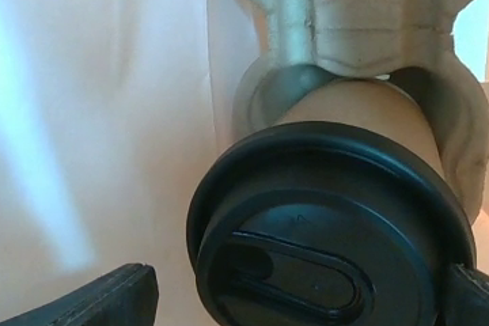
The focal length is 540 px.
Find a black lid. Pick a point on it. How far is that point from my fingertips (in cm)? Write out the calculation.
Where the fingertips would meet: at (289, 251), depth ≈ 14.9 cm
Black lid: at (325, 234), depth ≈ 13.9 cm
Forward = object depth - fingertip depth = 13.9 - 14.9 = -1.0 cm
Right of the fingertips ≈ 0.9 cm
Down from the fingertips ≈ -0.6 cm
Straight-line distance = sqrt(forward^2 + right^2 + down^2) = sqrt((-1.0)^2 + 0.9^2 + (-0.6)^2) = 1.5 cm
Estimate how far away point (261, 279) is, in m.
0.153
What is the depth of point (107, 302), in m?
0.113
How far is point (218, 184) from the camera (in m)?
0.156
